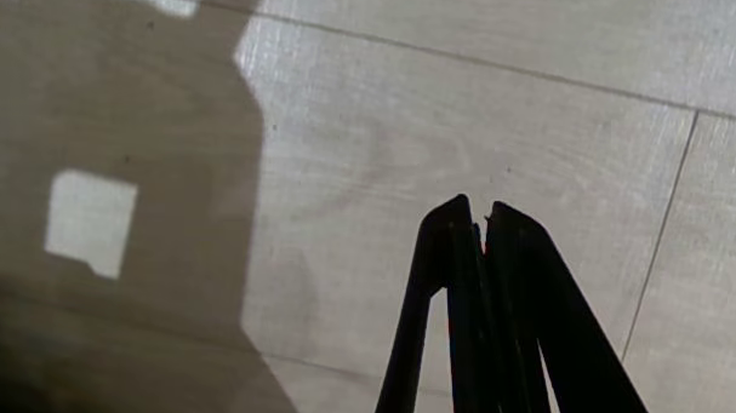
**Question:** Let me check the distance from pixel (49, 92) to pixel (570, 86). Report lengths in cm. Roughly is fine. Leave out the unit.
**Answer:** 30

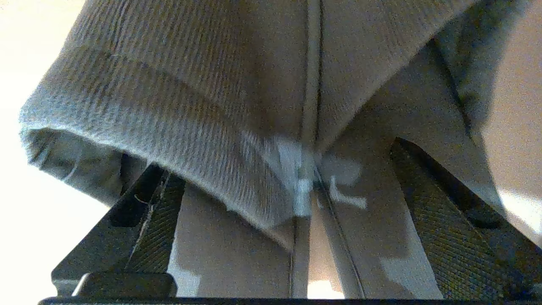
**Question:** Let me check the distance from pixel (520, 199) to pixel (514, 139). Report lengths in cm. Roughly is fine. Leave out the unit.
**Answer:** 3

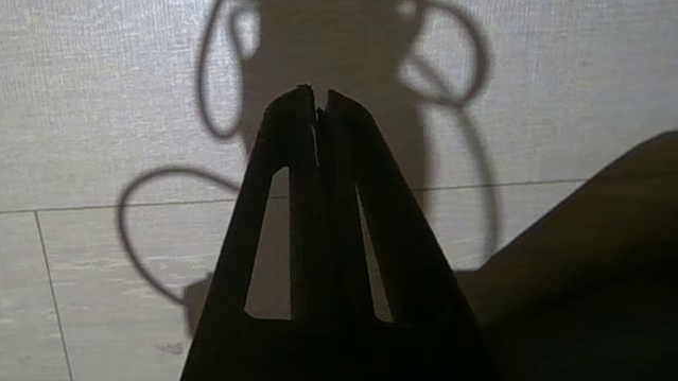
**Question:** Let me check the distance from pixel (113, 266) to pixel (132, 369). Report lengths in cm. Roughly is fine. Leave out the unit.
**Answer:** 9

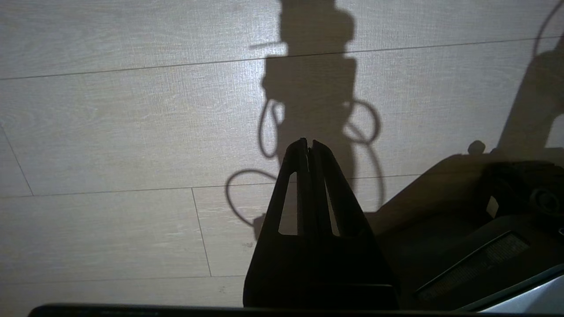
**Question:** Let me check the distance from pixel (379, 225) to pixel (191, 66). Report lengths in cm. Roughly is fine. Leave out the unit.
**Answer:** 41

